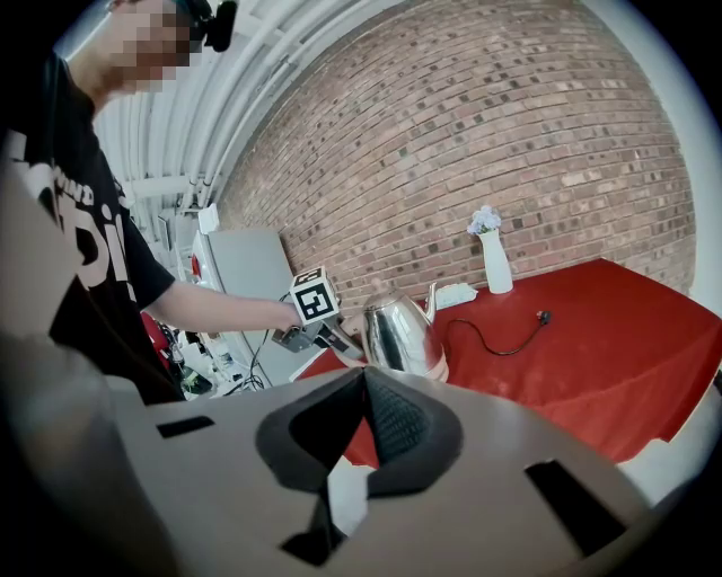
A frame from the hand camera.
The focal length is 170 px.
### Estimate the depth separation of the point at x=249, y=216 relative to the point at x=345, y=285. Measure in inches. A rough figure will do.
Approximately 15 in

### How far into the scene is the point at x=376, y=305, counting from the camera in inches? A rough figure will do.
Approximately 12 in

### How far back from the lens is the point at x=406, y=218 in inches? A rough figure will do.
Approximately 30 in

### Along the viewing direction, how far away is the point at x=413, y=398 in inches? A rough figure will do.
Approximately 3 in

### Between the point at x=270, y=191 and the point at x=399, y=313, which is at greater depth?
The point at x=270, y=191

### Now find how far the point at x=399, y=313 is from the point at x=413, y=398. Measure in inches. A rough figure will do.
Approximately 9 in

